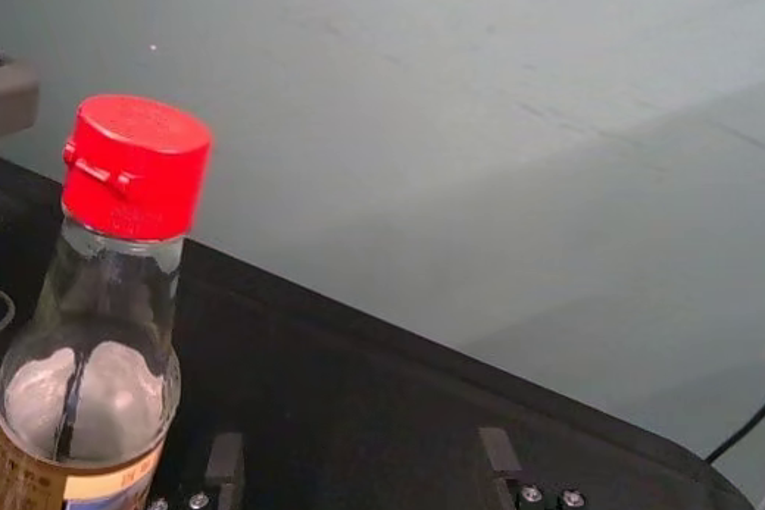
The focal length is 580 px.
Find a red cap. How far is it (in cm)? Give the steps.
Pixel: (136, 153)
Edges: (65, 149), (200, 186)
Apparent size = √((200 - 65)² + (186 - 149)²) = 140 px
Physical size ≈ 2.8 cm
Distance = focal length × physical size / apparent size = 580 × 2.8 / 140 = 11.6 cm
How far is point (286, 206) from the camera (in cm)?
71.7
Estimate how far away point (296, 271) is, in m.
0.751
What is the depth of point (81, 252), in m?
0.127
